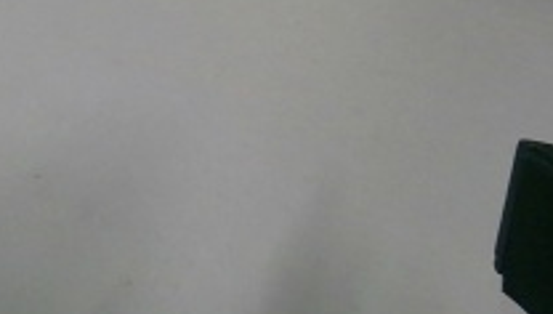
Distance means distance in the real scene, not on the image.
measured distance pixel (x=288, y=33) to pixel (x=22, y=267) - 12.8 cm
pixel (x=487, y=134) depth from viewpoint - 20.8 cm
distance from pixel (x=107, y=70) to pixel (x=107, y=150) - 3.3 cm
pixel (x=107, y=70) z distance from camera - 18.0 cm
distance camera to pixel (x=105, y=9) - 19.8 cm
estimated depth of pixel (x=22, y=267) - 13.4 cm
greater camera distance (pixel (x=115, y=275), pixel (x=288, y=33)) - pixel (x=288, y=33)
